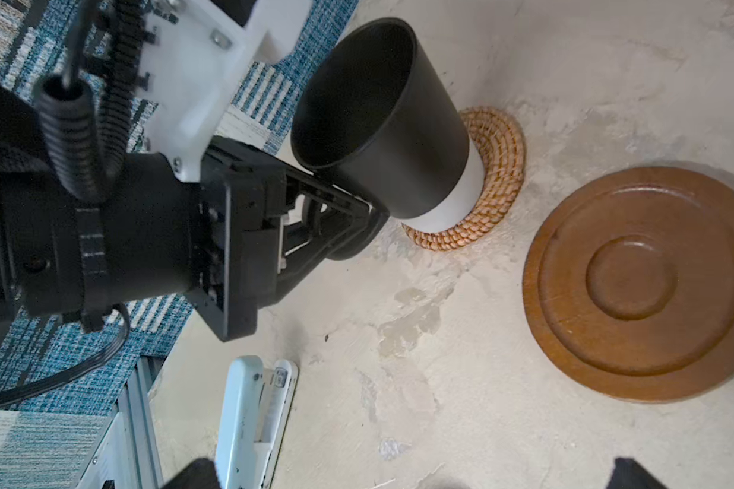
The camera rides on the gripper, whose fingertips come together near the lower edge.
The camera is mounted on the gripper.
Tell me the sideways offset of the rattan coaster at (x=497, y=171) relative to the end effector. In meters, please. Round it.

right: 0.06 m

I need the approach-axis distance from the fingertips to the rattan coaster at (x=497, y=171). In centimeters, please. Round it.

about 20 cm

